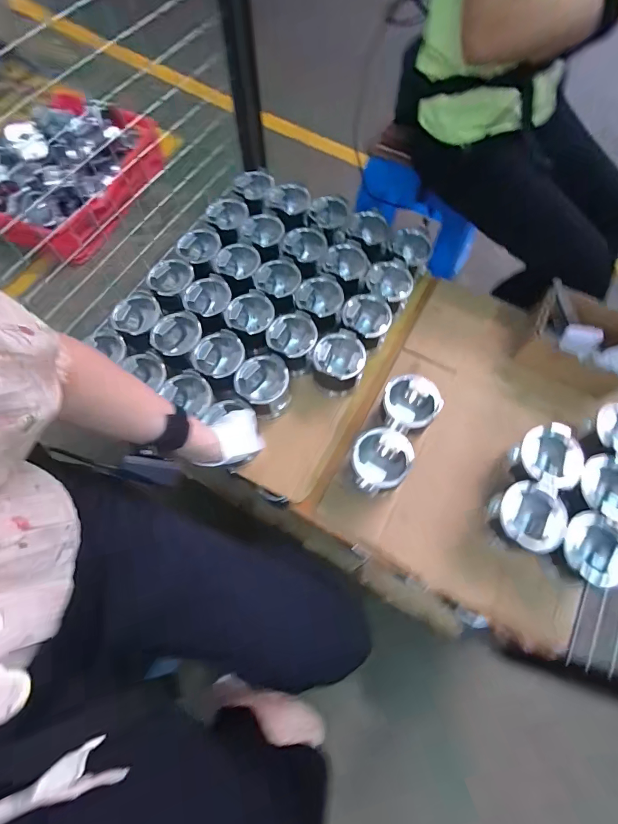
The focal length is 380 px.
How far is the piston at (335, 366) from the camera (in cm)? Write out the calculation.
Edges: (341, 330), (341, 394)
Physical size ≈ 12.5 cm
Apparent size = 394 - 330 = 64 px
Distance = focal length * physical size / apparent size = 380 * 12.5 / 64 = 74.2 cm
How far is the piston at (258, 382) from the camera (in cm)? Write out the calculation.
Edges: (262, 354), (262, 417)
Physical size ≈ 12.1 cm
Apparent size = 417 - 354 = 63 px
Distance = focal length * physical size / apparent size = 380 * 12.1 / 63 = 73.0 cm
